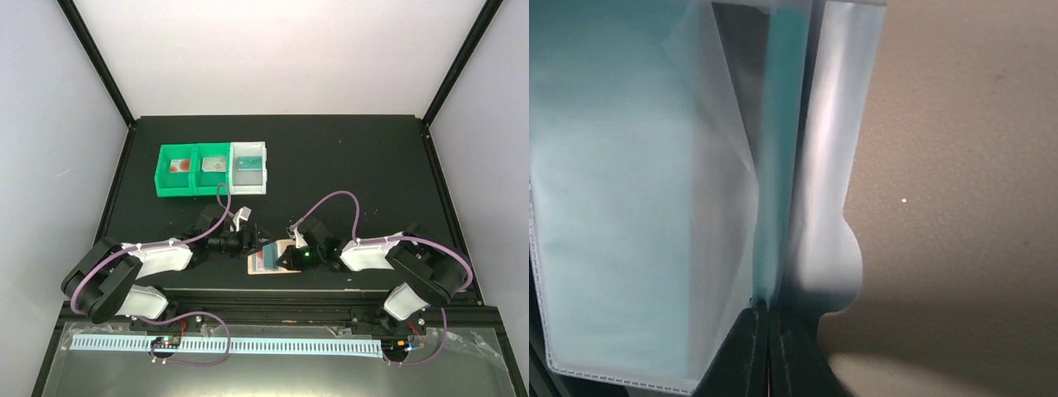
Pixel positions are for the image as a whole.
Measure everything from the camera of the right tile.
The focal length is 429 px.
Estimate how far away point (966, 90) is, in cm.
5.9
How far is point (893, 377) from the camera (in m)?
0.07
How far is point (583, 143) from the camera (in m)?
0.09
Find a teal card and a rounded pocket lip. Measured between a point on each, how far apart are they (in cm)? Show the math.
Teal card: pixel (598, 180), depth ≈ 9.0 cm
Rounded pocket lip: pixel (836, 279), depth ≈ 7.9 cm
Difference in the image plane ≈ 5.1 cm
Depth difference = 9.0 − 7.9 = 1.1 cm
Distance = √(difference in the image plane² + depth difference²) = √(5.1² + 1.1²) = 5.2 cm
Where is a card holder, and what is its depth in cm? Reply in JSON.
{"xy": [979, 136], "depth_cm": 5.9}
